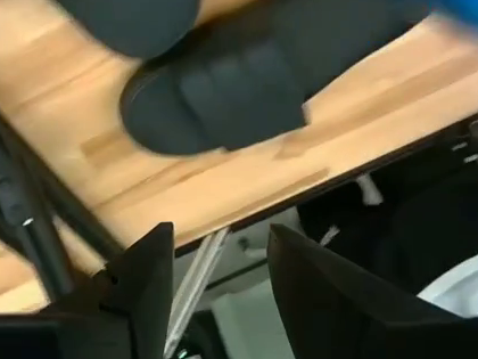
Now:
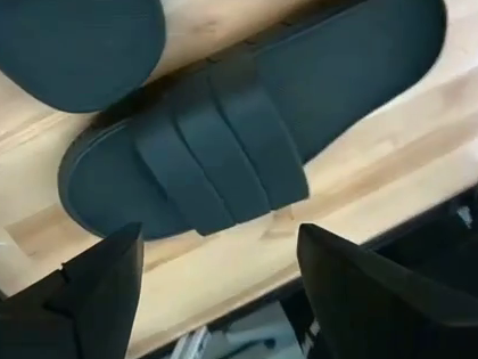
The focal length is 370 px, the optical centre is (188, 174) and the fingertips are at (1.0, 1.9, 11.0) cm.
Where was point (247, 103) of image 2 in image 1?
[261, 52]
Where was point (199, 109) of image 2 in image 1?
[225, 57]
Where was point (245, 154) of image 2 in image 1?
[258, 91]
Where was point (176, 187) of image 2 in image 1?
[207, 116]
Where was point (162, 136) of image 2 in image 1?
[197, 76]
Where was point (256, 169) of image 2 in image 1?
[266, 103]
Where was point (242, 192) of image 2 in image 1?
[257, 121]
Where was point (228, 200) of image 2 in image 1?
[245, 127]
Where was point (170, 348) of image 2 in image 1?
[196, 244]
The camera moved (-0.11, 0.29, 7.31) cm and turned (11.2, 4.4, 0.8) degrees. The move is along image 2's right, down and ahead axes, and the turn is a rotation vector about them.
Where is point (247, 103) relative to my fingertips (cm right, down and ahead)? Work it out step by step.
Match in image 1: (261, 52)
Lens distortion: small
With the camera's turn undone = (261, 52) rotated by (-11.2, -4.4, -0.8) degrees = (228, 128)
Disparity in y = 128 - 103 = 25 px
Pixels from centre = 128 - 174 = -46 px
Depth = (focal length * move down - pixels from centre * move ahead) / disparity = (370 * 0.29 - (-46) * 7.31) / 25 = (107.3 - (-336.26)) / 25 = 443.56 / 25 = 17.7 cm
Right of the camera = (x - centre x) * depth / focal length = (247 - 188) * 17.7 / 370 = 2.8 cm
Down from the camera = (y - centre y) * depth / focal length = (103 - 174) * 17.7 / 370 = -3.4 cm
From the fingertips = (right, down, depth) - fingertips = (2.8, -3.4, 17.7) - (1.0, 1.9, 11.0) = (1.8, -5.3, 6.7) cm
Would closing now pinch that exact spot? no
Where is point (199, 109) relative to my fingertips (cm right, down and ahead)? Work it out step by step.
Match in image 1: (225, 57)
Lens distortion: small, but there's too little parallax to triangulate reliably
Depth by eye ≈ 18.6 cm
Right of the camera = (x - centre x) * depth / focal length = (199 - 188) * 18.6 / 370 = 0.6 cm
Down from the camera = (y - centre y) * depth / focal length = (109 - 174) * 18.6 / 370 = -3.3 cm
From the fingertips = (right, down, depth) - fingertips = (0.6, -3.3, 18.6) - (1.0, 1.9, 11.0) = (-0.4, -5.2, 7.6) cm
Would closing now pinch that exact spot? no
